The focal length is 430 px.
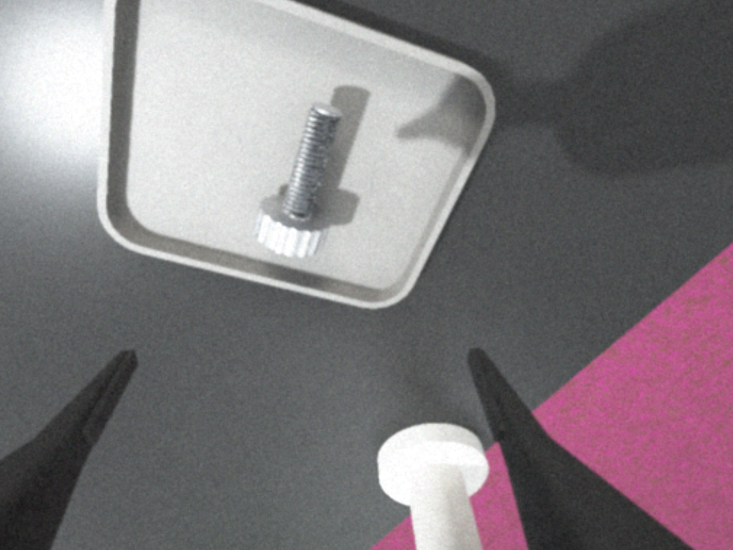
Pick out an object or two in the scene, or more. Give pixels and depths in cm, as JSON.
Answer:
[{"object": "bolt", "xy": [295, 214], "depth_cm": 21.6}, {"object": "tray", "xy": [240, 122], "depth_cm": 21.3}]

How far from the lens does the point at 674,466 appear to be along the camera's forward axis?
1.642m

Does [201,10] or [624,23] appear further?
[624,23]

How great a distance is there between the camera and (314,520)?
437 mm

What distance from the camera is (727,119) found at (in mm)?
234

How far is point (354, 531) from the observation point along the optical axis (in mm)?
453

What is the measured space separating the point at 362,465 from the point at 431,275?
0.673 feet

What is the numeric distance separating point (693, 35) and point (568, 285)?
0.147 m

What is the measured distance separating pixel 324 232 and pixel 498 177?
10.3 centimetres

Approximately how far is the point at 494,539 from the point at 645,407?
0.870 m

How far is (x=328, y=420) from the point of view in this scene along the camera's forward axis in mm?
353

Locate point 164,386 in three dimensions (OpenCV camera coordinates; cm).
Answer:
(-15.1, 8.3, 32.0)

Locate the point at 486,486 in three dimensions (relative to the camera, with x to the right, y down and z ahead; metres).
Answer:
(0.433, 0.767, 1.653)

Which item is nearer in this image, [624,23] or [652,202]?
[624,23]

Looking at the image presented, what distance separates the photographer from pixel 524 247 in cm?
27.1

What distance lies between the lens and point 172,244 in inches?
9.71

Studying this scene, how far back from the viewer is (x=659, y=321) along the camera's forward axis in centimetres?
123.7
